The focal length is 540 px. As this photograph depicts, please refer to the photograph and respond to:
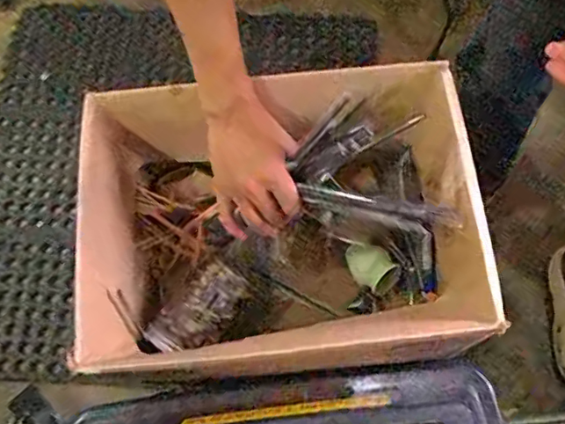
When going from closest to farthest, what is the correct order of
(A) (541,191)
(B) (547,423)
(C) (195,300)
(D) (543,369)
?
(C) (195,300) → (B) (547,423) → (D) (543,369) → (A) (541,191)

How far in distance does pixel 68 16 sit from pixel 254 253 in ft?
3.616

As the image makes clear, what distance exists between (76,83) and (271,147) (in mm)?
973

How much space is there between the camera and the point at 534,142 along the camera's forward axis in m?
1.243

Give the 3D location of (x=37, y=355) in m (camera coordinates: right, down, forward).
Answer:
(-0.526, 0.309, 1.193)

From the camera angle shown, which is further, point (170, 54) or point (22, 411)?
point (170, 54)

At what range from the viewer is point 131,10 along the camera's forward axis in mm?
1491

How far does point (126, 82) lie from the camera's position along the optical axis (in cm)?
142.3

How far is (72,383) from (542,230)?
1.078 metres

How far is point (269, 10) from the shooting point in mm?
1353

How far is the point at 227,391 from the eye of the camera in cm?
59.4

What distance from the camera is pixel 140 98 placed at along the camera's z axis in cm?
61.5

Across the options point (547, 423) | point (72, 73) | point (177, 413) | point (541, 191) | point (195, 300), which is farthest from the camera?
point (72, 73)

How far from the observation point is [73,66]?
1.416 metres

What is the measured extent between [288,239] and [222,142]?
0.521ft

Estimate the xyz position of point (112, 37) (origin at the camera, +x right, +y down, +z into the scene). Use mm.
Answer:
(-447, -461, 1454)

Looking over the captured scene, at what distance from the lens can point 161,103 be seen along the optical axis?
2.090ft

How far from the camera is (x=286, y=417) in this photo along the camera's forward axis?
521 mm

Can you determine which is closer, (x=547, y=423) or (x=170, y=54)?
(x=547, y=423)

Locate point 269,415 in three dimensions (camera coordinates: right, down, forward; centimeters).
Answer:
(-1.3, 19.8, 52.8)

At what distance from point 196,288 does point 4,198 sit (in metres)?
0.247

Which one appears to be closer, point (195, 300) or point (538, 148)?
point (195, 300)

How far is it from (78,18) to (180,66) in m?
0.294
